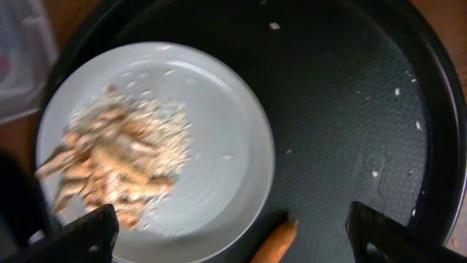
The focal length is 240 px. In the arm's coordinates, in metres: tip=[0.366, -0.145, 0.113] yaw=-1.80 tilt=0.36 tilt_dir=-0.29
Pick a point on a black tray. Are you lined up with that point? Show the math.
Black tray: pixel (352, 50)
Going straight down, the gripper lands at: (229, 157)
Offset right in the image ≈ 0.107 m
Offset up in the image ≈ 0.094 m
Image right, in the arm's axes = (cos(yaw), sin(yaw)) = (cos(-1.80), sin(-1.80)) = (-0.227, -0.974)
Image up, in the arm's axes = (-sin(yaw), cos(yaw)) = (0.974, -0.227)
Move = offset right × image right + offset up × image up = 0.107 × (-0.227, -0.974) + 0.094 × (0.974, -0.227) = (0.067, -0.126) m
New position = tip + move = (0.366, -0.145) + (0.067, -0.126) = (0.433, -0.271) m
Distance to move = √(0.067² + (-0.126)²) = 0.143 m
Lined up (within 0.02 m)? 0.143 ≥ 0.02, so no
